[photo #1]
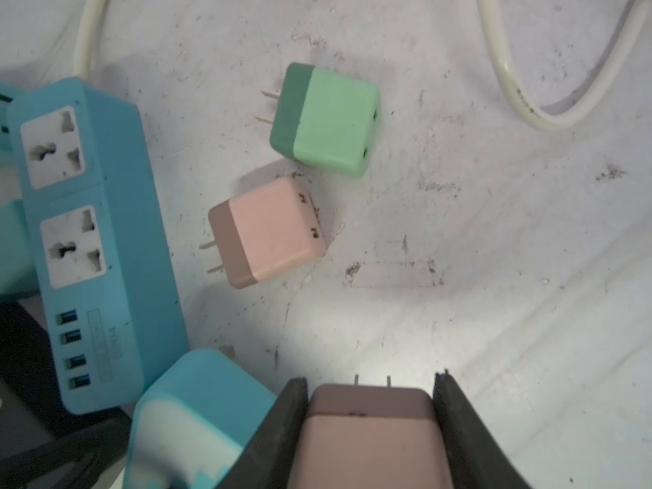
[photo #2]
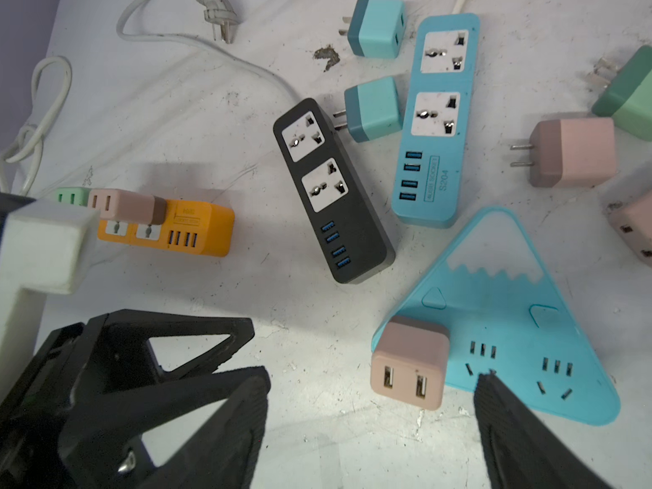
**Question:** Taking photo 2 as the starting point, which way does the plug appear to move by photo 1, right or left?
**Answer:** left

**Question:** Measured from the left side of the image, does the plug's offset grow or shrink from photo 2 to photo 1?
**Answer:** shrink

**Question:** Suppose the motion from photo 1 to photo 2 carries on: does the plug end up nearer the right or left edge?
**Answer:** right

